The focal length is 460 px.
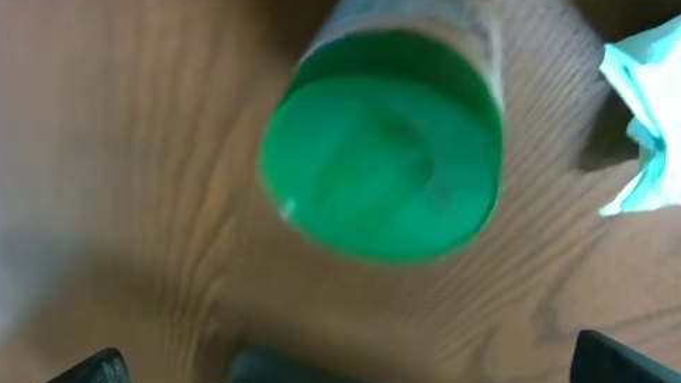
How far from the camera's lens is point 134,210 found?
30.0 cm

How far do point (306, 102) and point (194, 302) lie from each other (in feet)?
0.979

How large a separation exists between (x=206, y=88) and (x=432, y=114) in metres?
0.146

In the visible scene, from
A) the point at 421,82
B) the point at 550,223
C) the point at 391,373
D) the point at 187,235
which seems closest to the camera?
the point at 421,82

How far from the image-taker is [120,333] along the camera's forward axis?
1.479 ft

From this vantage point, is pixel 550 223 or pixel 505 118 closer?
pixel 505 118

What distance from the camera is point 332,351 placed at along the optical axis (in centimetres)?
36.9

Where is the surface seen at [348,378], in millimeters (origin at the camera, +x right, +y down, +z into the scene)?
(7, 164, 394)

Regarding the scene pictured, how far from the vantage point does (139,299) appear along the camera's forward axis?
386 millimetres

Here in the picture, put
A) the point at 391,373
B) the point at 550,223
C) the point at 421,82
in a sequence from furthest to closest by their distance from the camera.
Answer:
the point at 391,373 > the point at 550,223 > the point at 421,82

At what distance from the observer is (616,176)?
20.2cm

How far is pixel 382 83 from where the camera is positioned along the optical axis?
103mm

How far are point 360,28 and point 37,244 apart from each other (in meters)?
0.363

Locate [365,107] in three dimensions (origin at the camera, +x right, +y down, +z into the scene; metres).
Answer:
(0.006, -0.020, 0.108)

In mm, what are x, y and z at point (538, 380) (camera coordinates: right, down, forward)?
(147, 140, 330)

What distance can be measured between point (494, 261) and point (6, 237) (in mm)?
382

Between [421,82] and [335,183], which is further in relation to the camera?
[335,183]

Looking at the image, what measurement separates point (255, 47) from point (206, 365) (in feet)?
1.189

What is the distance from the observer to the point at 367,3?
0.453 feet

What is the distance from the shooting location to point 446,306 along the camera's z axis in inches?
11.67

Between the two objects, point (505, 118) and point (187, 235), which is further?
point (187, 235)

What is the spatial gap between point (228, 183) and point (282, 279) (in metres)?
0.088

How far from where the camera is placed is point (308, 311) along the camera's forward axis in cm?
33.7
